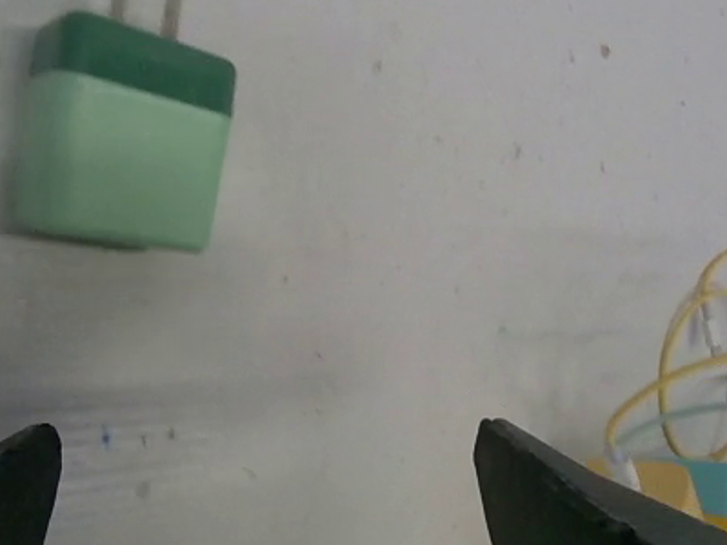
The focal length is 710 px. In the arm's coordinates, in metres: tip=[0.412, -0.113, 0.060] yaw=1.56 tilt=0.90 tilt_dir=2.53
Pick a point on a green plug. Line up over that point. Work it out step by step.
Green plug: pixel (124, 126)
Going straight down, the gripper lands at: (164, 383)
Error right in the picture ≈ -0.021 m
Error up in the picture ≈ 0.062 m
Picture right, in the arm's axes = (cos(yaw), sin(yaw)) = (cos(1.56), sin(1.56)) = (0.011, 1.000)
Picture up, in the arm's axes = (-sin(yaw), cos(yaw)) = (-1.000, 0.011)
Move = error right * picture right + error up * picture up = -0.021 * (0.011, 1.000) + 0.062 * (-1.000, 0.011) = (-0.062, -0.020) m
Goal = tip + move = (0.412, -0.113) + (-0.062, -0.020) = (0.350, -0.133) m
Length of the move = sqrt((-0.062)^2 + (-0.020)^2) = 0.065 m
Lined up to begin with (within 0.02 m)? 0.065 >= 0.02, so no
